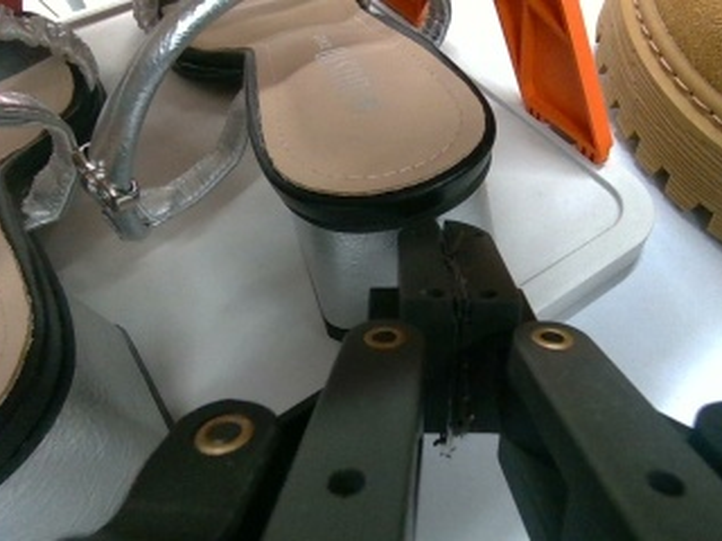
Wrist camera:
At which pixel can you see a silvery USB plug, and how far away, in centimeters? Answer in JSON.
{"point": null, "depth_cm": null}

What's the camera depth reading for the point at <303, 280>? Use centimeters. Answer in JSON.
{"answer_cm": 15.0}

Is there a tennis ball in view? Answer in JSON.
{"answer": false}

Find a sandal and give the pixel. Answer in JSON.
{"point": [366, 125]}

Checking: how far is the point at <271, 206> from the point at <208, 134>? Use centimeters. Answer in JSON.
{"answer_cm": 4.9}

